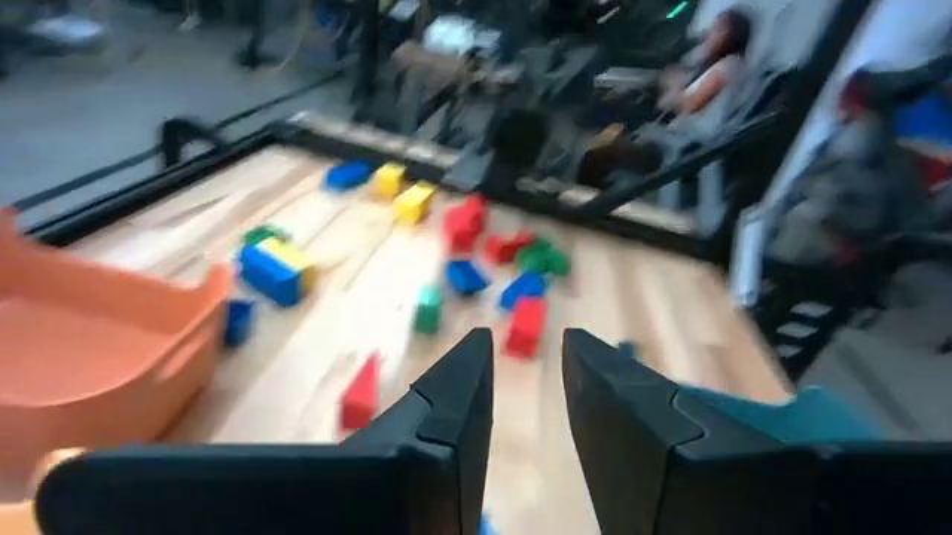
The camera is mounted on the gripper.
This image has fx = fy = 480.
With respect to the blue block seen at (527,287), the fingertips show up on the left side of the frame.
To line up with the red block seen at (527,326), the gripper should sidestep right.
